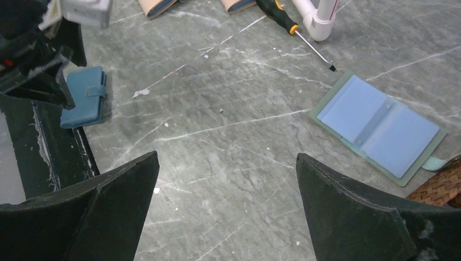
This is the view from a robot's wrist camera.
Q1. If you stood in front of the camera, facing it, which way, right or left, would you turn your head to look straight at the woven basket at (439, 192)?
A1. left

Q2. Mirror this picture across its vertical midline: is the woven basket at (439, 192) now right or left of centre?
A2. left

